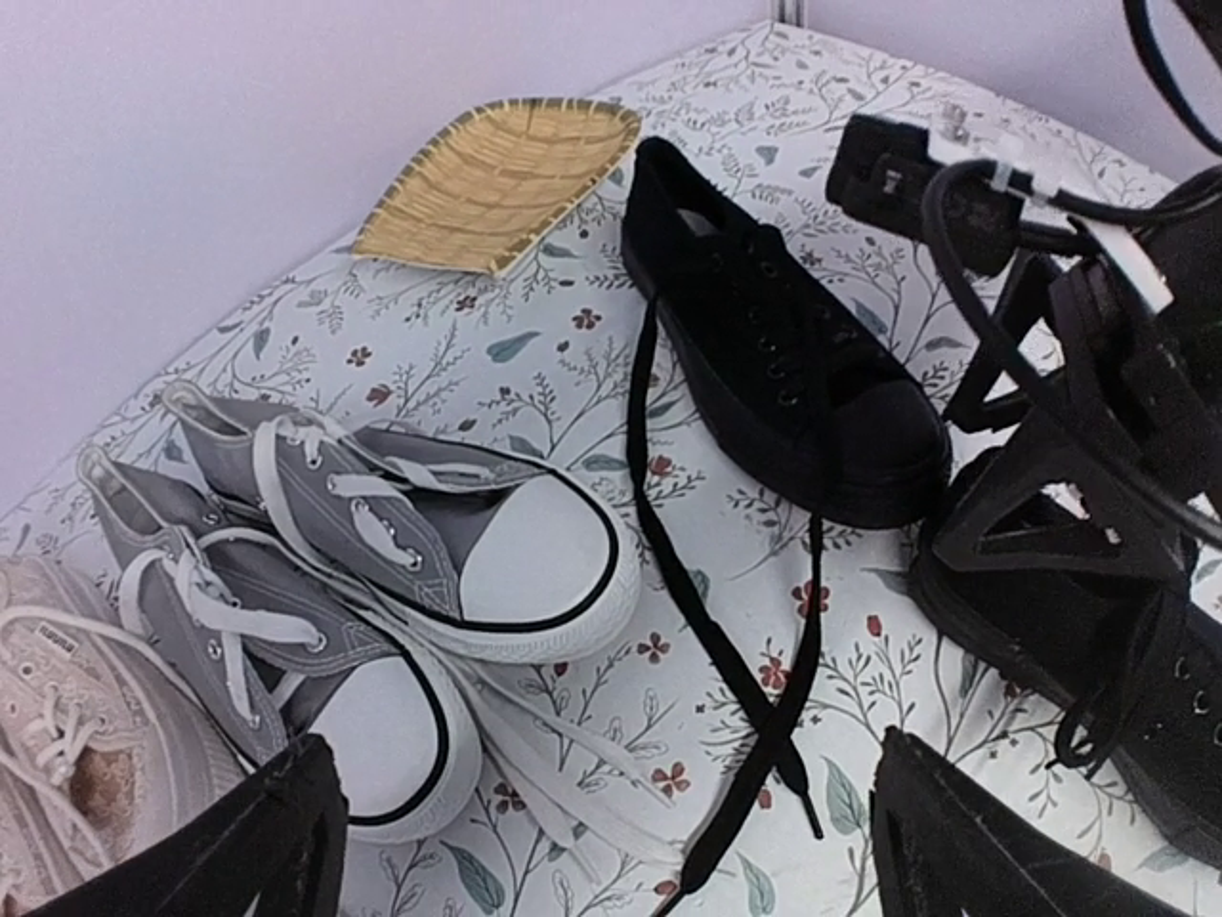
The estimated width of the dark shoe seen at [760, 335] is 0.085 metres.
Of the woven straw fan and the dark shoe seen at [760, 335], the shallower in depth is the dark shoe.
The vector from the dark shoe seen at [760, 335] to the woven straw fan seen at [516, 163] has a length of 0.284 metres.
